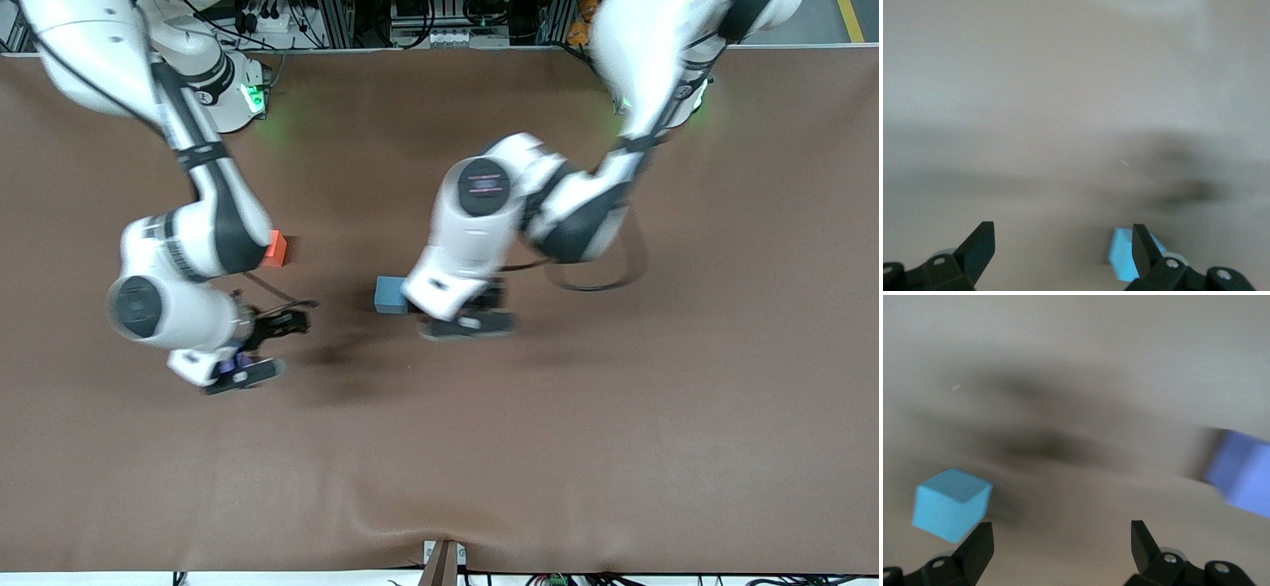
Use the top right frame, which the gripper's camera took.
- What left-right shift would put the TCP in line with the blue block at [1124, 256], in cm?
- 8.1 centimeters right
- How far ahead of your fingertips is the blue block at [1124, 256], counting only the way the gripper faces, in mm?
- 184 millimeters
